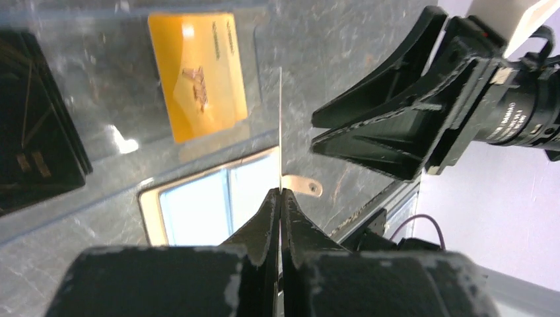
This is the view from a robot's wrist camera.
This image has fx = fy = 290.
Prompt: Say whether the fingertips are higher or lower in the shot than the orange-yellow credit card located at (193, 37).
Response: In the shot, the fingertips appear lower than the orange-yellow credit card located at (193, 37).

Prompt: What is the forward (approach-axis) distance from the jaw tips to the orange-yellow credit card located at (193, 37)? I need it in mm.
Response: 110 mm along the approach axis.

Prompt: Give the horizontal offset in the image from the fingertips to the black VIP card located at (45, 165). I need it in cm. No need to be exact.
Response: Estimate: 12 cm left.

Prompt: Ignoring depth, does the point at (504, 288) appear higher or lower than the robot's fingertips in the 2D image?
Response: The point at (504, 288) is lower in the 2D image.

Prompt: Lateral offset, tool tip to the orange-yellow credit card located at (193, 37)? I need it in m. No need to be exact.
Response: Looks like 0.06 m left.

